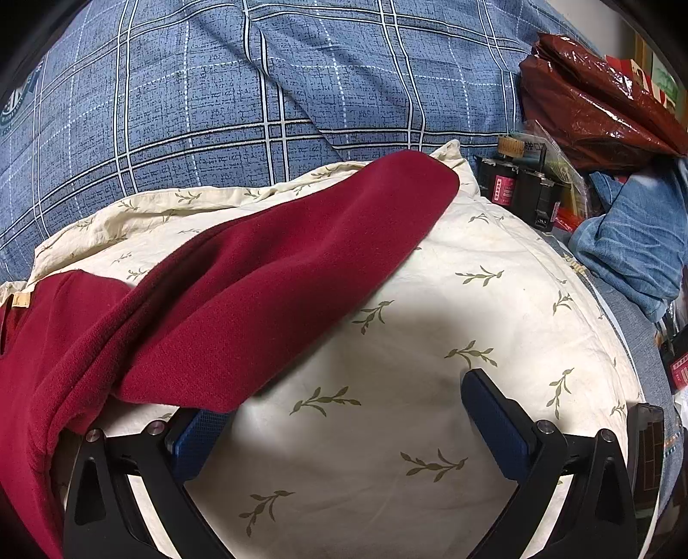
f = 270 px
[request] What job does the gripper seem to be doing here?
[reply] It seems to be handling or folding a red garment, though the exact step isn't clear.
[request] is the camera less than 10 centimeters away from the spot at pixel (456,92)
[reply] No.
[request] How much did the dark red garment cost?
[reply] Can't tell from the photo.
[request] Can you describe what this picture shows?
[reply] A dark red garment lies on a cream leaf-print cloth in front of a blue plaid fabric, with two gripper fingers at the bottom and assorted items, including denim and a shiny dark red bag, on the right.
